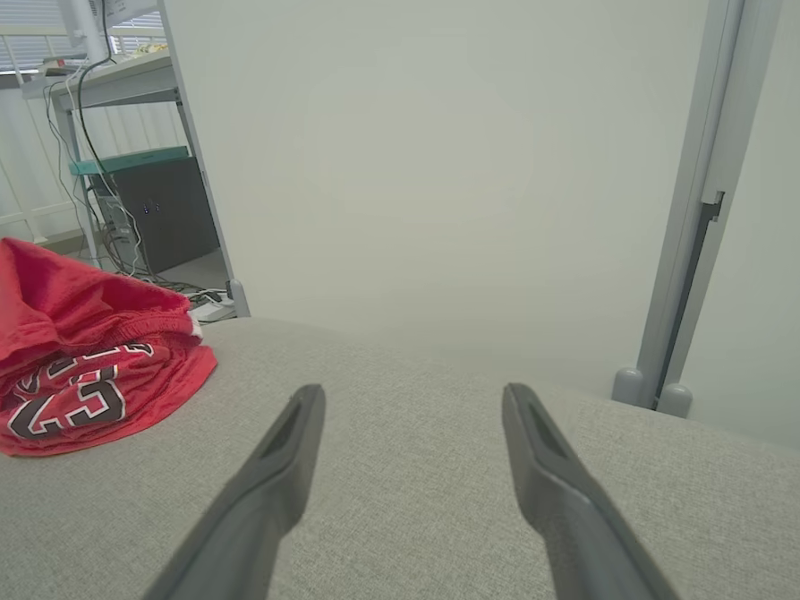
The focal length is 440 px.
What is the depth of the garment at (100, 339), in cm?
38.3
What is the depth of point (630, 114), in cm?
52.9
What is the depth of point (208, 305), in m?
1.580
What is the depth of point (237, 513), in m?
0.070
